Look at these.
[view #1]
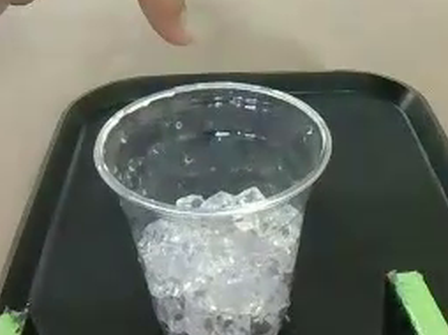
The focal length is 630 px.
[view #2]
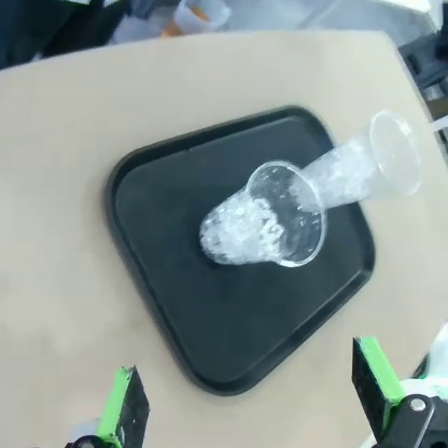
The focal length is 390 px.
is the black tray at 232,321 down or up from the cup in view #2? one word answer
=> down
